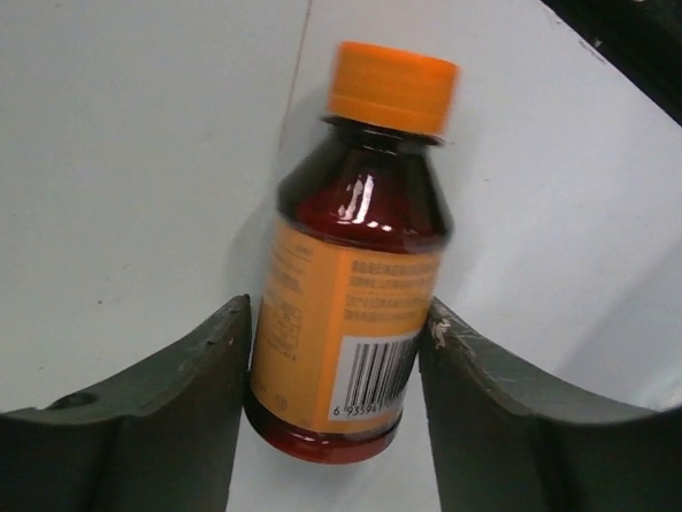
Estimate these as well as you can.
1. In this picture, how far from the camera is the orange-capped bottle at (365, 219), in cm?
10.4
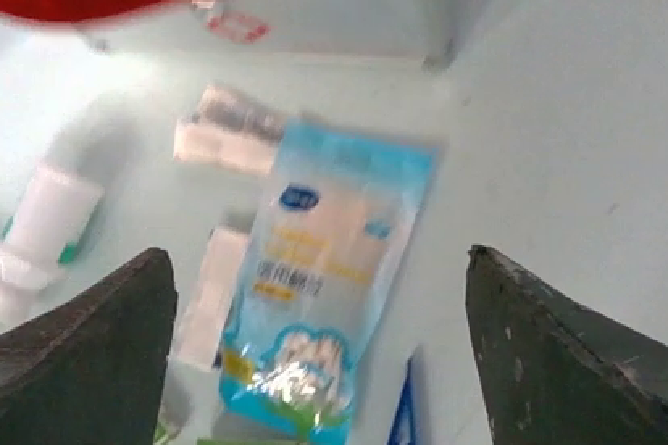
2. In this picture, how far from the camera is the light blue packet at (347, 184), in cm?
42.6
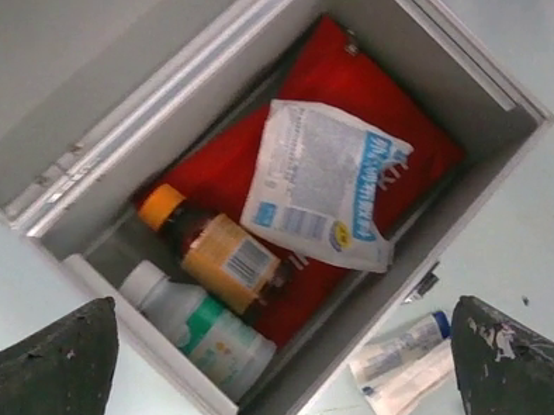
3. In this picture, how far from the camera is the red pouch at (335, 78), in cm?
39.3
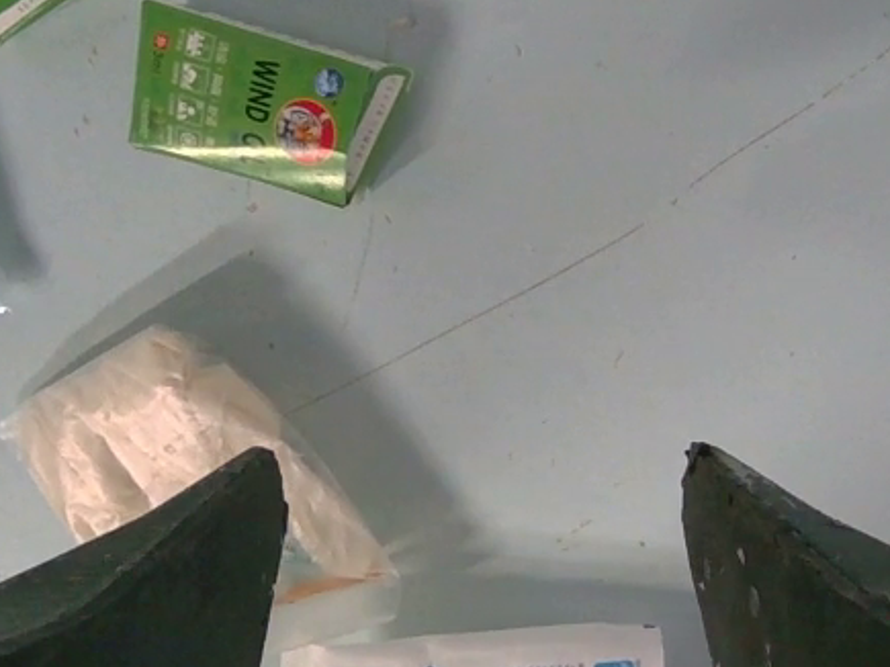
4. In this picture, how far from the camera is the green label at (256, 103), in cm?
20.3
